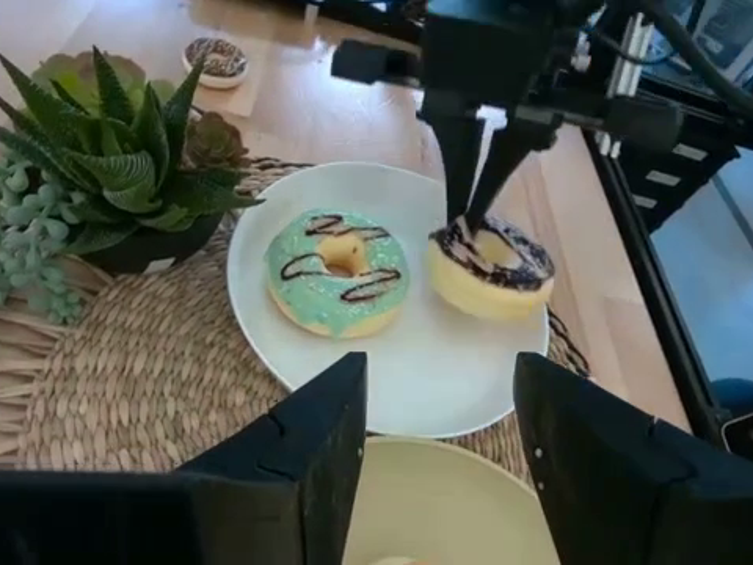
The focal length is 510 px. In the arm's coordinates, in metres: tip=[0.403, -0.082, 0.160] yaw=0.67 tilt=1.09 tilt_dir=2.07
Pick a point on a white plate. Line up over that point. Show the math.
White plate: at (443, 353)
Going straight down, the gripper lands at: (290, 554)
Gap right in the image ≈ 0.077 m
Gap up in the image ≈ 0.115 m
Image right, in the arm's axes = (cos(yaw), sin(yaw)) = (cos(0.67), sin(0.67)) = (0.784, 0.621)
Image up, in the arm's axes = (-sin(yaw), cos(yaw)) = (-0.621, 0.784)
Move = gap right · image right + gap up · image up = 0.077 · (0.784, 0.621) + 0.115 · (-0.621, 0.784) = (-0.011, 0.138) m
Target = tip + move = (0.403, -0.082) + (-0.011, 0.138) = (0.392, 0.056) m
Distance to move = √((-0.011)² + 0.138²) = 0.138 m
Lined up before moving (within 0.02 m)? 0.138 ≥ 0.02, so no
